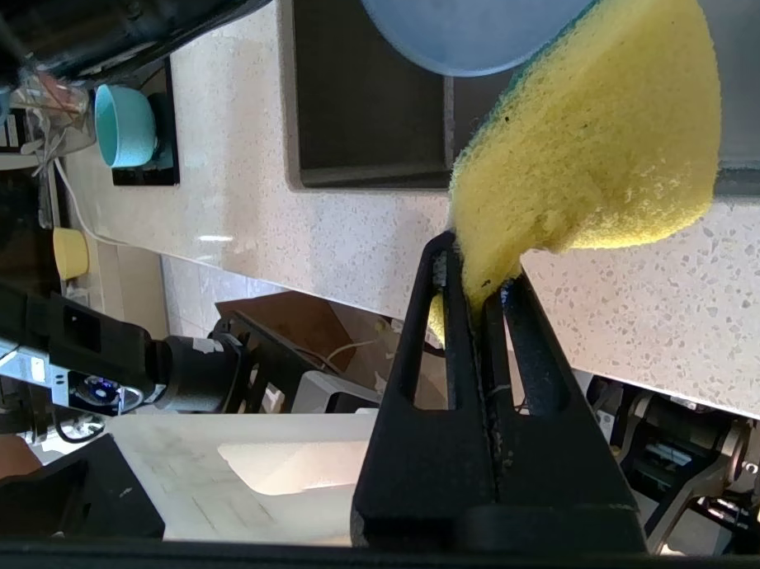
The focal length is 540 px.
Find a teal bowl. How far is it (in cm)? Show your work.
Location: (124, 120)
Endpoints: (96, 128), (154, 122)
Span in pixels = √((154 − 96)² + (128 − 122)²) = 58 px
Physical span ≈ 8.5 cm
Distance = focal length × physical span ÷ span in pixels = 540 × 8.5 ÷ 58 = 79.1 cm
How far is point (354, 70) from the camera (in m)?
0.570
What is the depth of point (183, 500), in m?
0.255
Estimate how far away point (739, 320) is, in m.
0.244
